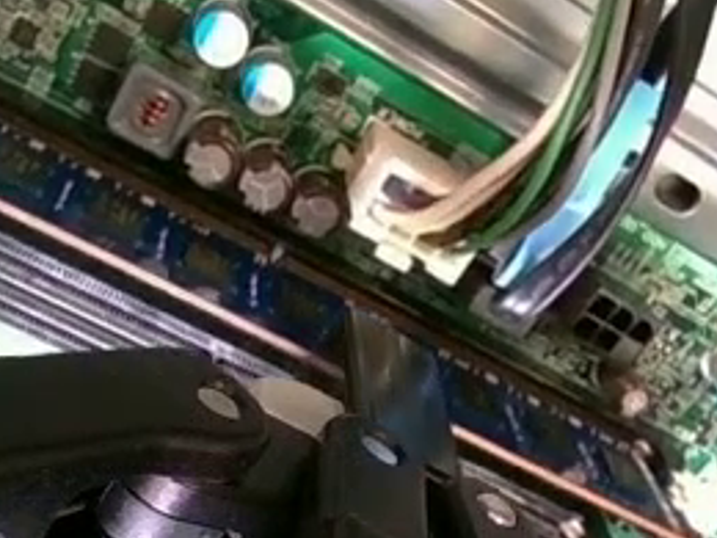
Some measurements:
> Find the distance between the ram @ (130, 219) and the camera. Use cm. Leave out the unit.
16
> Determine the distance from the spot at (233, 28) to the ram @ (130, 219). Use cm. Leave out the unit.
3
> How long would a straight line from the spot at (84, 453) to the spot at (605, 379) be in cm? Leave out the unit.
12
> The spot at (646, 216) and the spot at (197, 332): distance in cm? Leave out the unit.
8
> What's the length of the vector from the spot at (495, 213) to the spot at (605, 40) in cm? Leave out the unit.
3
